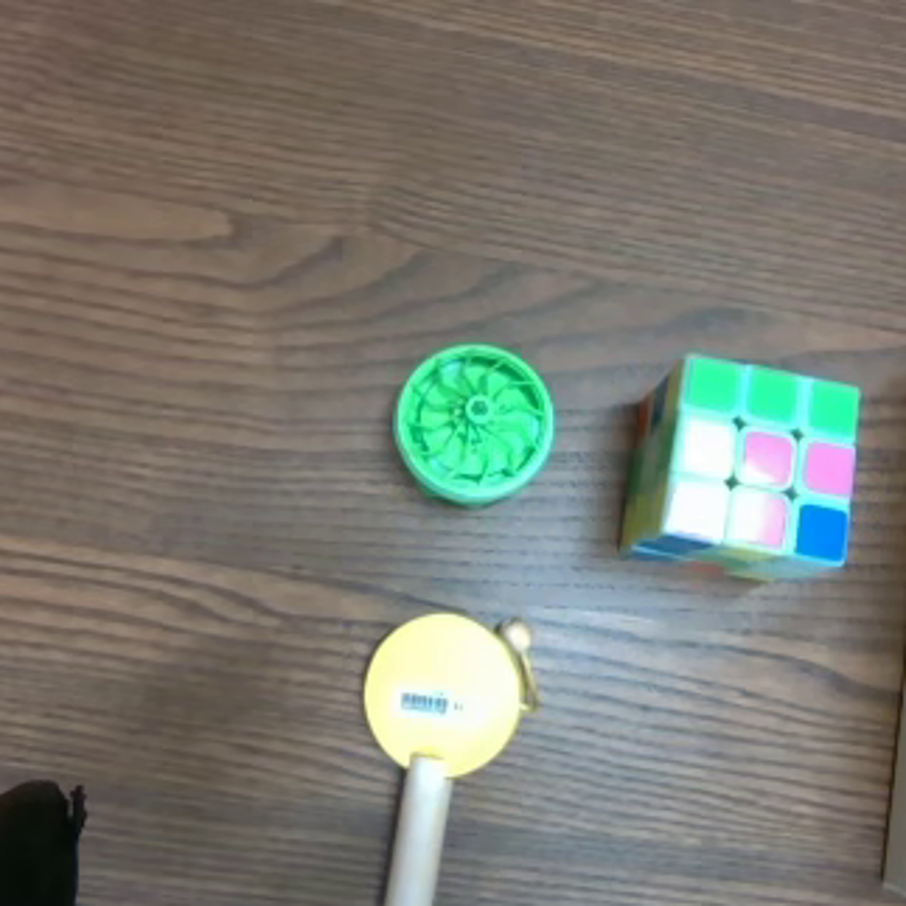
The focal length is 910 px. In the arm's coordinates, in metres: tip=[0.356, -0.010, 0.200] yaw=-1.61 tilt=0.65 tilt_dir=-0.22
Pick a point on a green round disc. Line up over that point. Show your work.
Green round disc: pixel (475, 405)
Where the gripper would land: (435, 728)
Offset right in the picture ≈ 0.009 m
Offset up in the picture ≈ 0.102 m
Picture right, in the arm's axes = (cos(yaw), sin(yaw)) = (cos(-1.61), sin(-1.61)) = (-0.039, -0.999)
Picture up, in the arm's axes = (-sin(yaw), cos(yaw)) = (0.999, -0.039)
Move = offset right × picture right + offset up × picture up = 0.009 × (-0.039, -0.999) + 0.102 × (0.999, -0.039) = (0.102, -0.013) m
Goal = tip + move = (0.356, -0.010) + (0.102, -0.013) = (0.458, -0.023) m
Length of the move = √(0.102² + (-0.013)²) = 0.103 m
Already lined up (within 0.02 m)? 0.103 ≥ 0.02, so no
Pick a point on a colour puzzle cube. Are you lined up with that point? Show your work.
Colour puzzle cube: pixel (750, 430)
Where the gripper would land: (435, 728)
Offset right in the picture ≈ 0.088 m
Offset up in the picture ≈ 0.089 m
Picture right, in the arm's axes = (cos(yaw), sin(yaw)) = (cos(-1.61), sin(-1.61)) = (-0.039, -0.999)
Picture up, in the arm's axes = (-sin(yaw), cos(yaw)) = (0.999, -0.039)
Move = offset right × picture right + offset up × picture up = 0.088 × (-0.039, -0.999) + 0.089 × (0.999, -0.039) = (0.085, -0.091) m
Goal = tip + move = (0.356, -0.010) + (0.085, -0.091) = (0.441, -0.101) m
Length of the move = √(0.085² + (-0.091)²) = 0.125 m
Lined up (within 0.02 m)? 0.125 ≥ 0.02, so no
